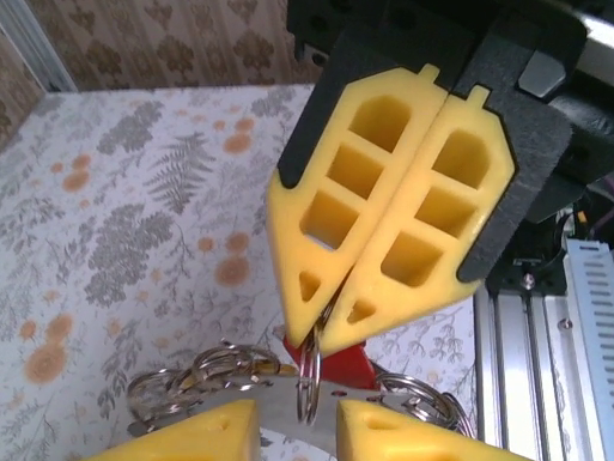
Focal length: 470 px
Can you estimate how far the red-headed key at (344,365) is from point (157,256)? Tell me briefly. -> Best guess: 0.473 m.
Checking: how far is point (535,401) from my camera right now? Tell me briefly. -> Roughly 0.394 m.
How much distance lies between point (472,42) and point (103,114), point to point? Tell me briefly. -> Looks like 0.763 m.
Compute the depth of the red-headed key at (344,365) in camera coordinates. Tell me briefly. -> 0.115 m, roughly.
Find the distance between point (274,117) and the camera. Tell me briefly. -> About 0.685 m.
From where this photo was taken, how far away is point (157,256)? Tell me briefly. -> Roughly 0.549 m from the viewpoint.
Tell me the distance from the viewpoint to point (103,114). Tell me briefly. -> Depth: 0.756 m.
